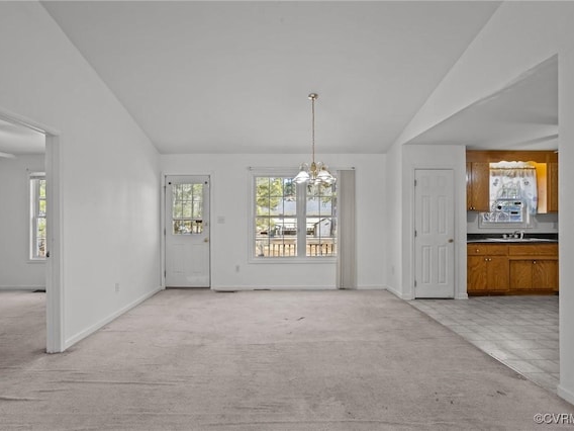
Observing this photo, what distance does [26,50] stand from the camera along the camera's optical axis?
10.4 ft

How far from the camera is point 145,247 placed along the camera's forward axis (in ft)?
19.7

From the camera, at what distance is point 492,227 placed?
7.00 metres

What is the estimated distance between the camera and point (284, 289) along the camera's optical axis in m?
6.80

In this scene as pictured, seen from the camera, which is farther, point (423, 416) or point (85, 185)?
point (85, 185)

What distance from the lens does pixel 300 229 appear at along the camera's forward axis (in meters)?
6.97

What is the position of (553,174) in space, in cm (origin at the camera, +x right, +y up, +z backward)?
(443, 68, -671)

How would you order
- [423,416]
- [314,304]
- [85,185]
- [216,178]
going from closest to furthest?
[423,416]
[85,185]
[314,304]
[216,178]

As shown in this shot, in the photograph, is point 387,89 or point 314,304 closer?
point 387,89

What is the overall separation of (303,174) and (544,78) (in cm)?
231

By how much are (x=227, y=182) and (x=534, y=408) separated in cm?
532

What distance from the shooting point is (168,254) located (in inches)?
270

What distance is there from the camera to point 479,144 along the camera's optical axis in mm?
6075

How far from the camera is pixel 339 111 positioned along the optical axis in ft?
17.6

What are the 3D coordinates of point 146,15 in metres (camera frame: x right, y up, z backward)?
(-1.29, 1.82, -3.55)

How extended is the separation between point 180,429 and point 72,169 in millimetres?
2762

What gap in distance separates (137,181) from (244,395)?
396cm

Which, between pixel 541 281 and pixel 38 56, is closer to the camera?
pixel 38 56

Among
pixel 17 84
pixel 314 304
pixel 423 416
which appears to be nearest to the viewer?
pixel 423 416

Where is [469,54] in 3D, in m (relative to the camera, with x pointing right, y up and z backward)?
(1.81, 1.60, -3.97)

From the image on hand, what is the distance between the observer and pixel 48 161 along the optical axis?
362 cm

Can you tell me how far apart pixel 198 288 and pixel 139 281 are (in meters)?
1.28

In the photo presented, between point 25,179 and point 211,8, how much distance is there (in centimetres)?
541
